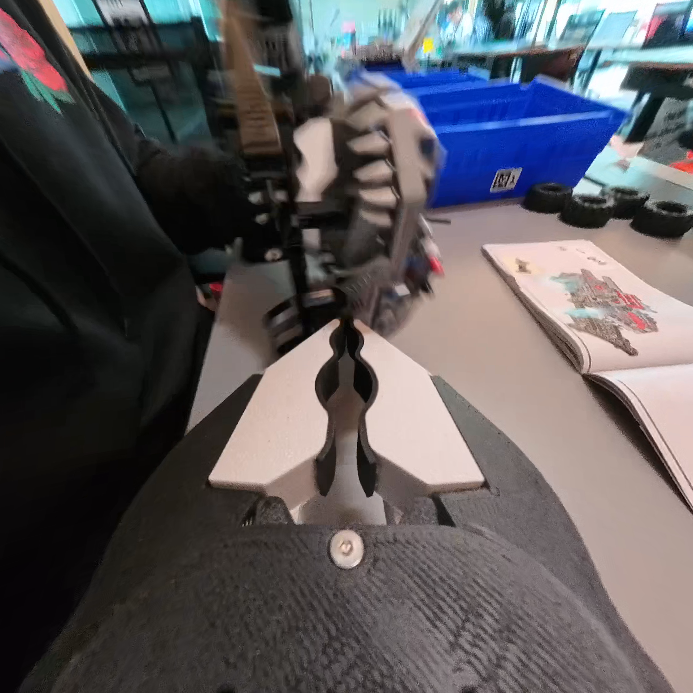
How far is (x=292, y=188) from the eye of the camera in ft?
0.546

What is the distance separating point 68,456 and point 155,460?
1.84 inches

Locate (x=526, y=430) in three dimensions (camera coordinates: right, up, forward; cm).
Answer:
(11.8, -5.5, 19.1)

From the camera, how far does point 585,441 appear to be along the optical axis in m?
0.184

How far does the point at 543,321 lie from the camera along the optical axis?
25.7 cm

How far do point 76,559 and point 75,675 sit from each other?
0.181 meters

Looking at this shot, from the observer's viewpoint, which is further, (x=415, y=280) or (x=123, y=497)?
(x=123, y=497)

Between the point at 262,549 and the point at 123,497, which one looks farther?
the point at 123,497

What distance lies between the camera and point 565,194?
0.397 m

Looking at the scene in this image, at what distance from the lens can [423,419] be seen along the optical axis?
3.11 inches

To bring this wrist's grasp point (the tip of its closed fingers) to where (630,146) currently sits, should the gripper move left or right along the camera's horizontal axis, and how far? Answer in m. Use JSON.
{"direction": "right", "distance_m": 0.541}

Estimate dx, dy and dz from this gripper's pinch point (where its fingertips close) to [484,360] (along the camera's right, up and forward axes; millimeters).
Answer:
(111, -25, 82)

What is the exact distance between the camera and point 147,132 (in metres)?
1.526

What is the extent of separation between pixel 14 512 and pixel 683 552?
0.326 m

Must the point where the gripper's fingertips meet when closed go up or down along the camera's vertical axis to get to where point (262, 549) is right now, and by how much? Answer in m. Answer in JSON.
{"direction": "down", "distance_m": 0.049}

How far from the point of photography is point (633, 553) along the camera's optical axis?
14.4 centimetres

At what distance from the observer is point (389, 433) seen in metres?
0.075

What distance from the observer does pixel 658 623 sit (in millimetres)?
126

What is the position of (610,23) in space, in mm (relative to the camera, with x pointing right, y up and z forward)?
(3395, 4157, 3744)

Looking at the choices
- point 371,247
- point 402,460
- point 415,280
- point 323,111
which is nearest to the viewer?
point 402,460

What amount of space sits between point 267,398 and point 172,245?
11.00 inches

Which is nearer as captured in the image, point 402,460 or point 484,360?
point 402,460

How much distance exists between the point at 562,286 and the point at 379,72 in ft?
5.040

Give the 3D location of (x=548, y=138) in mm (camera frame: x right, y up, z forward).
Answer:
(270, 278, 389)

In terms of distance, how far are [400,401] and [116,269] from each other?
24.4 cm

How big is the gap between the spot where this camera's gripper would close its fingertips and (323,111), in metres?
0.162

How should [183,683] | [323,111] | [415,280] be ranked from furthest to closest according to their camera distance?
[323,111] > [415,280] > [183,683]
